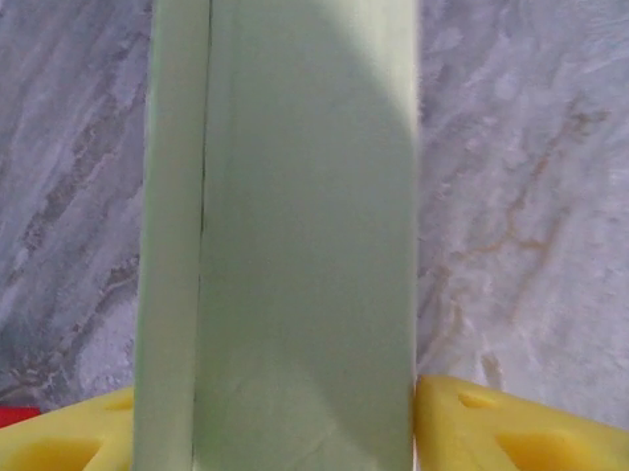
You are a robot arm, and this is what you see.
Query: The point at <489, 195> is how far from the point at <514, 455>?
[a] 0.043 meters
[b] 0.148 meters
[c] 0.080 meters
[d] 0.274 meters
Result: b
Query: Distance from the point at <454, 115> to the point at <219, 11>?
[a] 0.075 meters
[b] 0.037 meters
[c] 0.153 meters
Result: c
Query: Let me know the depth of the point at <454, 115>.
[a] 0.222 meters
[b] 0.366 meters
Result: a
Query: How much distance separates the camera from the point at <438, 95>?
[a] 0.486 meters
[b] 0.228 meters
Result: b
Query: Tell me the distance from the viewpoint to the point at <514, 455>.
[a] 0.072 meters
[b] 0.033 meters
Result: a
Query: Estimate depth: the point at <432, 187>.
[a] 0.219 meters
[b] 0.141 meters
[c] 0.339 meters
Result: a
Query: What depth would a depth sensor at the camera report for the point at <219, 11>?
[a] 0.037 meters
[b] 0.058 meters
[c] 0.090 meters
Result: c
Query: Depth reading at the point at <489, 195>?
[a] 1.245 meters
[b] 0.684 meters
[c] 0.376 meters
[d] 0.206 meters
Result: d
